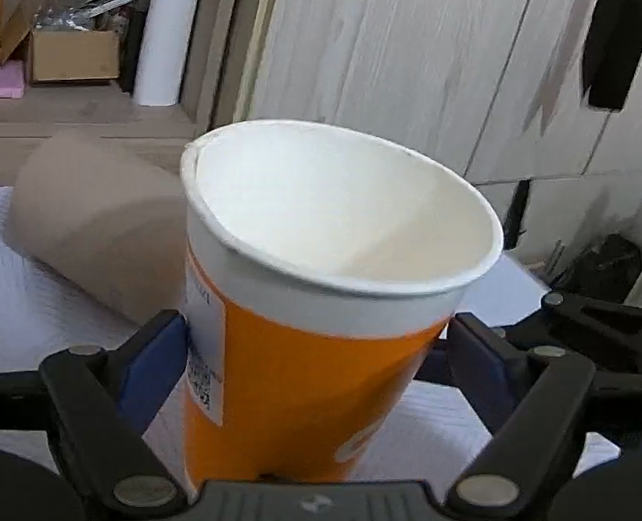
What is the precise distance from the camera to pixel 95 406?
8.2 centimetres

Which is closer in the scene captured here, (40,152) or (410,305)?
(410,305)

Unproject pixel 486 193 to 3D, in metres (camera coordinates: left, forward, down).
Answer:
(-0.282, 0.960, -0.110)

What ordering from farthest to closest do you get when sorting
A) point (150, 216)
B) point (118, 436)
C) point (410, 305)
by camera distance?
point (150, 216) > point (410, 305) > point (118, 436)

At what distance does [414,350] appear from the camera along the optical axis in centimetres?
12.4

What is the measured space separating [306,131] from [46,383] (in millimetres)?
96

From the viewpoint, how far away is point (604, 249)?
1.280 meters

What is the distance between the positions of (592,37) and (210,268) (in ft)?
2.703

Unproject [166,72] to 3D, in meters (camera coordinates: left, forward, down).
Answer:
(0.197, 0.698, -0.237)

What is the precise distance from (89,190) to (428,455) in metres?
0.210

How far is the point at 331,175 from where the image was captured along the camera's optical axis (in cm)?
16.0

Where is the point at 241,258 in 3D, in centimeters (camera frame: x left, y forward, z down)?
(1.5, 10.8, 0.0)

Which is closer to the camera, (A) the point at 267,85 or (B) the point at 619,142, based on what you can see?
(A) the point at 267,85

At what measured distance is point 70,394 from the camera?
0.280 feet

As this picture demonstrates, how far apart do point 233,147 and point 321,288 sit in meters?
0.054

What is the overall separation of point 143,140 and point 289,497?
0.645 meters

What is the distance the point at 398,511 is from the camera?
0.200ft

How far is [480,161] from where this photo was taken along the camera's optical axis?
2.936 feet

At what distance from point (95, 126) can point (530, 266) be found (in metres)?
0.927

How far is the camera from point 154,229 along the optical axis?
260mm

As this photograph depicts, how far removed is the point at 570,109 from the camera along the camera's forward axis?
938mm

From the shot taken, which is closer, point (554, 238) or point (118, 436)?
point (118, 436)

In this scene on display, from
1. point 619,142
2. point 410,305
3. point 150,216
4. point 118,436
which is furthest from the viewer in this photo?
point 619,142
